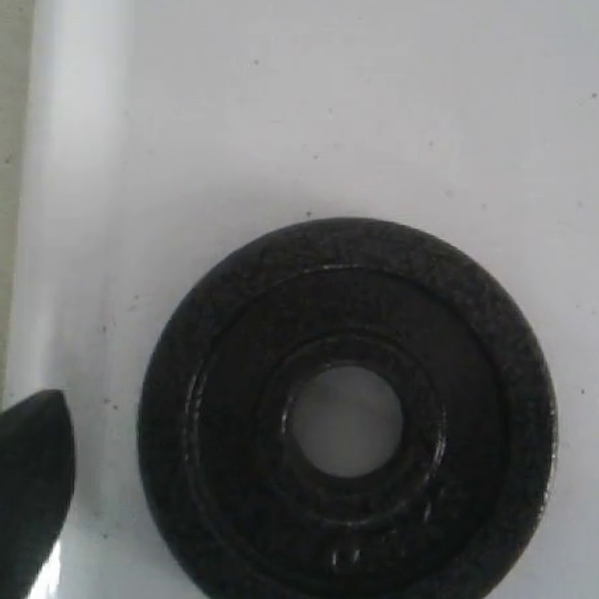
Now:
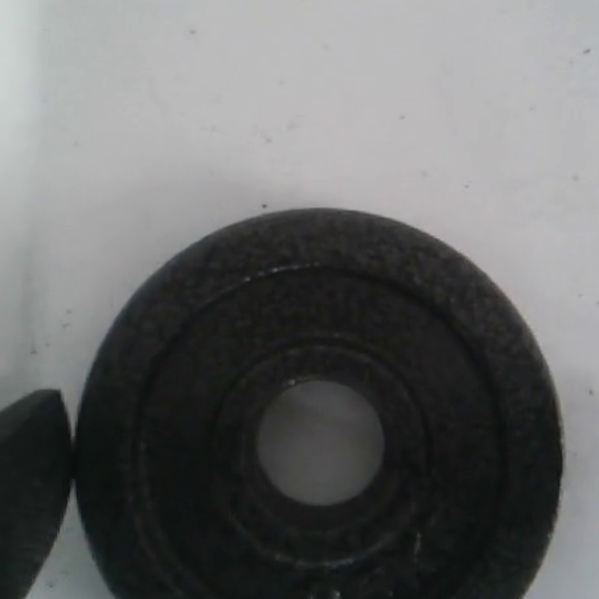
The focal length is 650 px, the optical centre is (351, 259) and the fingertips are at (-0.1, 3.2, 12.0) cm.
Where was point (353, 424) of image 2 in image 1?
[376, 407]
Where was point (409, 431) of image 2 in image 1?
[425, 413]
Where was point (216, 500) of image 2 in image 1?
[258, 464]
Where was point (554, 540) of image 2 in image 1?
[545, 514]
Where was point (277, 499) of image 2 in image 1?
[309, 468]
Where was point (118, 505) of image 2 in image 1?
[175, 463]
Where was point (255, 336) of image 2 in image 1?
[298, 325]
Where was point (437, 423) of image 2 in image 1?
[449, 407]
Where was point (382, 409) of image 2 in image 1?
[403, 393]
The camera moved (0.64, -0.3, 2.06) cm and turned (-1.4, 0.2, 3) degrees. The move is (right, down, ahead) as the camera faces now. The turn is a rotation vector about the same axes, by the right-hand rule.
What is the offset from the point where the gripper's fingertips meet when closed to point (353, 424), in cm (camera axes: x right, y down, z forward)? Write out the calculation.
In image 1: (376, 407)
Lens distortion: small
Without the rotation = (376, 407) rotated by (1.4, -0.2, -3) degrees = (381, 389)
Disparity in y = 389 - 424 = -35 px
Pixels from centre = 389 - 259 = 130 px
Depth = (focal length · move down - pixels from centre · move ahead) / disparity = (650 · (-0.3) - 130 · 2.06) / (-35) = (-195 - 267.8) / (-35) = -462.8 / (-35) = 13.2 cm
Right of the camera = (x - centre x) · depth / focal length = (353 - 351) · 13.2 / 650 = 0.0 cm
Down from the camera = (y - centre y) · depth / focal length = (424 - 259) · 13.2 / 650 = 3.4 cm
Offset = (right, down, depth) - fingertips = (0.0, 3.4, 13.2) - (-0.1, 3.2, 12.0) = (0.1, 0.2, 1.2) cm
Between the fingers? maybe
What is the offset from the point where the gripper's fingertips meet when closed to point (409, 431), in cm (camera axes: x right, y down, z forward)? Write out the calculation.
In image 1: (425, 413)
Lens distortion: small
Without the rotation = (425, 413) rotated by (1.4, -0.2, -3) degrees = (430, 392)
Disparity in y = 392 - 431 = -39 px
Pixels from centre = 392 - 259 = 133 px
Depth = (focal length · move down - pixels from centre · move ahead) / disparity = (650 · (-0.3) - 133 · 2.06) / (-39) = (-195 - 273.98) / (-39) = -468.98 / (-39) = 12.0 cm
Right of the camera = (x - centre x) · depth / focal length = (409 - 351) · 12.0 / 650 = 1.1 cm
Down from the camera = (y - centre y) · depth / focal length = (431 - 259) · 12.0 / 650 = 3.2 cm
Offset = (right, down, depth) - fingertips = (1.1, 3.2, 12.0) - (-0.1, 3.2, 12.0) = (1.2, 0.0, 0.0) cm
Between the fingers? yes
